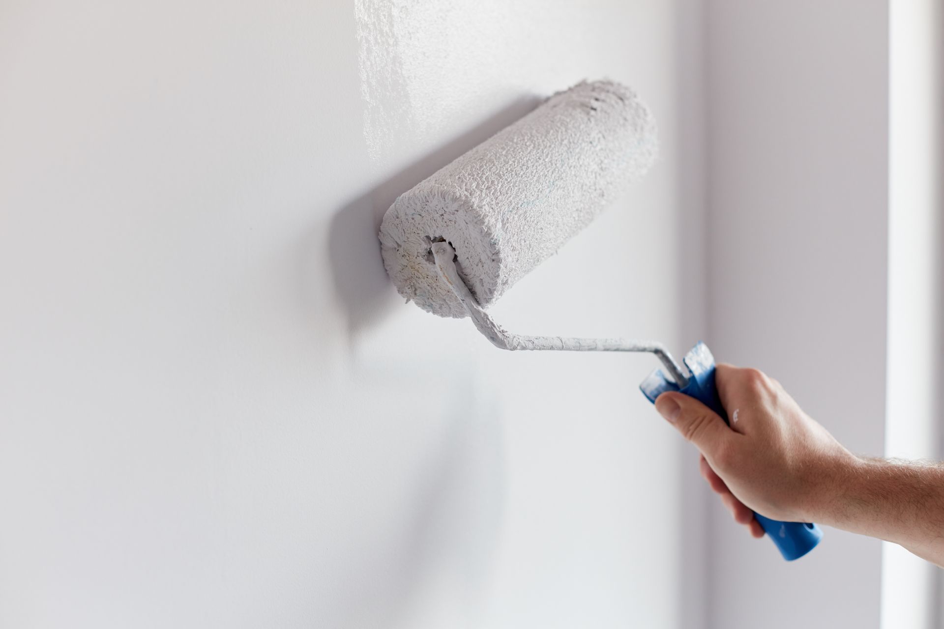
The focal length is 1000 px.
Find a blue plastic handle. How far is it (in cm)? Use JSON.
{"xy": [707, 395], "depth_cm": 60.1}
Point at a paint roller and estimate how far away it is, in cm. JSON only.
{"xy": [531, 224], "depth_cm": 52.3}
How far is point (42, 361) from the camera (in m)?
0.415
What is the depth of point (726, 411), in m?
0.598
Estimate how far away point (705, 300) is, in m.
0.820
